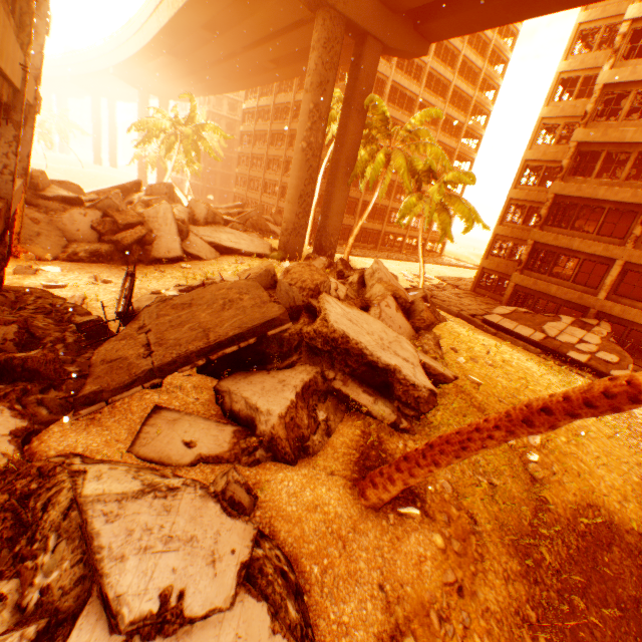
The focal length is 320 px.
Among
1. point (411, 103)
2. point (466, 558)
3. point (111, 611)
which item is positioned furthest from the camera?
point (411, 103)

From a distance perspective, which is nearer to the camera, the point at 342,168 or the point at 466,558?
the point at 466,558

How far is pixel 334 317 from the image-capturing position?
23.2 feet

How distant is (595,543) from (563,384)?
7.33 m

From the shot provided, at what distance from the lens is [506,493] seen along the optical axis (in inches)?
275

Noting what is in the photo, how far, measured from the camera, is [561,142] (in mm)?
28234

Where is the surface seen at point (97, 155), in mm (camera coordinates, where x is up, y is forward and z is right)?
(33992, 66125, -45978)

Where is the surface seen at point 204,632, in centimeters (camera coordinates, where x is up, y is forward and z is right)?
(-278, 287, -104)

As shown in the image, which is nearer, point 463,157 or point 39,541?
point 39,541

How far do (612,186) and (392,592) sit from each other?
24.1 m

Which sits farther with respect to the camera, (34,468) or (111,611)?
(34,468)

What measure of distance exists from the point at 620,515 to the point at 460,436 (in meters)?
7.94

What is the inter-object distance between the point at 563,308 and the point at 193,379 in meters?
37.2

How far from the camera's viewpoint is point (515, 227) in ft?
89.0

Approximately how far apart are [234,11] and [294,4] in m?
7.80

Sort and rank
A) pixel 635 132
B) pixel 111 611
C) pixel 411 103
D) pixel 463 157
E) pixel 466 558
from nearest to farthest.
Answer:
pixel 111 611
pixel 466 558
pixel 635 132
pixel 411 103
pixel 463 157

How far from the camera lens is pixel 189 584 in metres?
2.95

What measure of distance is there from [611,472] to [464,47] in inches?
1823

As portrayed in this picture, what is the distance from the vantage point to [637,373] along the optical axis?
3172 millimetres

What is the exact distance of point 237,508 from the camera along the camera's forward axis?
421cm

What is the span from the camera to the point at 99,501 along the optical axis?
9.52ft

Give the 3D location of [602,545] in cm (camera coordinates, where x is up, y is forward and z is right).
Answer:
(-532, 762, 668)

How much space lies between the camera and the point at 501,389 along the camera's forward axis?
10461mm
